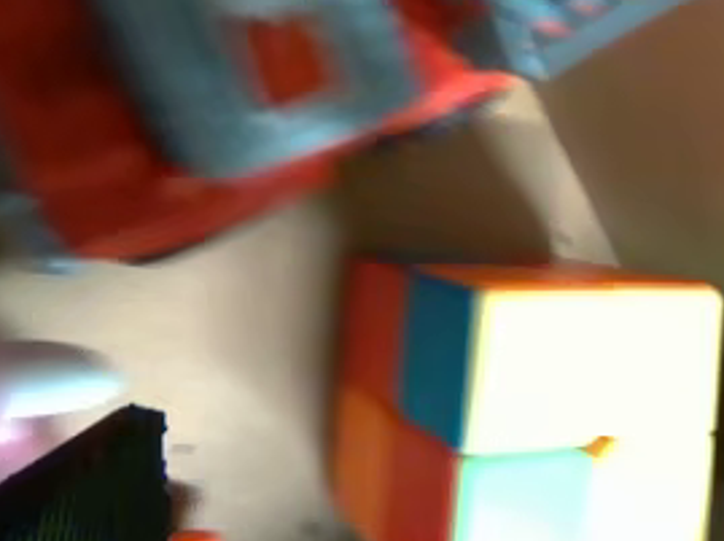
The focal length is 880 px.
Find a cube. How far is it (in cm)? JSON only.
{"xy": [526, 372], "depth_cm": 13.4}
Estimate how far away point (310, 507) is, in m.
0.168
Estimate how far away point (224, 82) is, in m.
0.094
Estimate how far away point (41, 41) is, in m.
0.104
